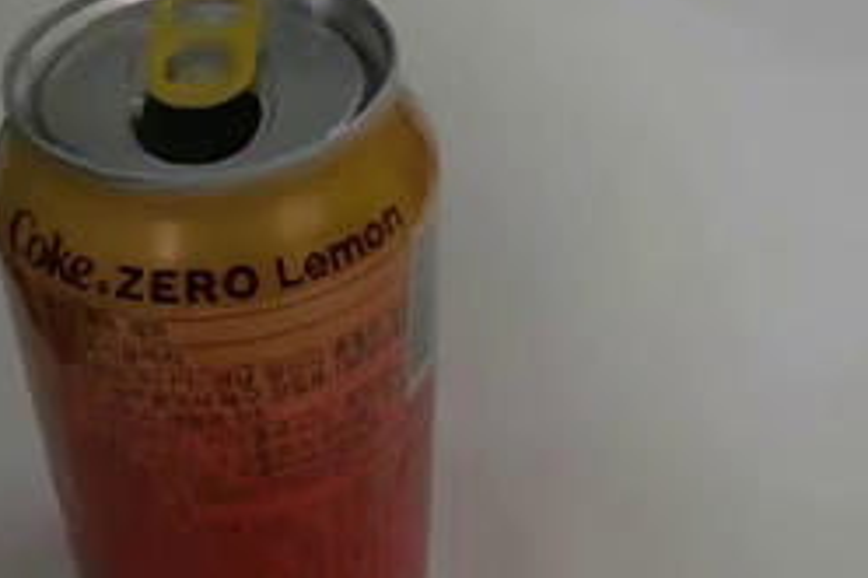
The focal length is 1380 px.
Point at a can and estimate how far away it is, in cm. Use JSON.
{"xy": [218, 257], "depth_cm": 17.3}
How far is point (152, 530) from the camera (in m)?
0.209
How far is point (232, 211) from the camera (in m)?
0.172
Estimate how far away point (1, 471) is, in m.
0.294
